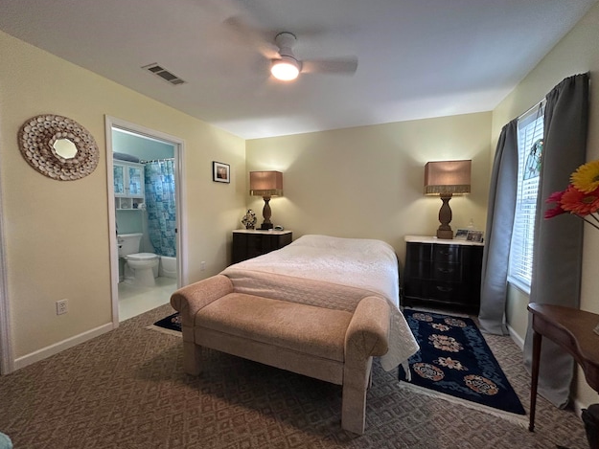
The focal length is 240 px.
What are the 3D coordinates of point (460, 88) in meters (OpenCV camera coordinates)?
(1.64, -1.38, 2.48)

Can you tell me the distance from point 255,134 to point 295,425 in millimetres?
3822

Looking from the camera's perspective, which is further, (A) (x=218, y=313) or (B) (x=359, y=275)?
(B) (x=359, y=275)

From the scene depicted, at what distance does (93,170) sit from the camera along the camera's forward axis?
7.45ft

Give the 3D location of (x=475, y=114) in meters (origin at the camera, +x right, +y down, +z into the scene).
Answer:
(2.23, -1.40, 3.09)

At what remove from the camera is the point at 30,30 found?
5.56ft

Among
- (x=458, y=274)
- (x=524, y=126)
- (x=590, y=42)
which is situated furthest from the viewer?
(x=458, y=274)

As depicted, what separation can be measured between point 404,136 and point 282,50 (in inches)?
89.4

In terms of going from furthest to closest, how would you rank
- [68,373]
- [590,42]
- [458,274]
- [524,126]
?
[458,274], [524,126], [68,373], [590,42]

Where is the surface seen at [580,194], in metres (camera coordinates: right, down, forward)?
(1.10, -0.12, 0.96)

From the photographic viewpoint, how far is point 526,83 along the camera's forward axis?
222 cm

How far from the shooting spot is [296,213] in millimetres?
4069

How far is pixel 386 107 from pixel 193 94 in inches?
87.7

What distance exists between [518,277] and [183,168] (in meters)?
3.91

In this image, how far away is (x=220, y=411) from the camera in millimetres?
1496

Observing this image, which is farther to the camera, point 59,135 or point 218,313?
point 59,135

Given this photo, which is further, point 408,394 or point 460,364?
point 460,364

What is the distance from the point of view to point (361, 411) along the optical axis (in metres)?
1.33

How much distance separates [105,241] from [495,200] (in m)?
3.90

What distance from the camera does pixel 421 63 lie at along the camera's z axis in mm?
2046

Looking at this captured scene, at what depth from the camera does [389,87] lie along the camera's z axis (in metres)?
2.46

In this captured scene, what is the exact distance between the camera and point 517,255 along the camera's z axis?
240 centimetres

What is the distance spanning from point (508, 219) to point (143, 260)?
472 centimetres
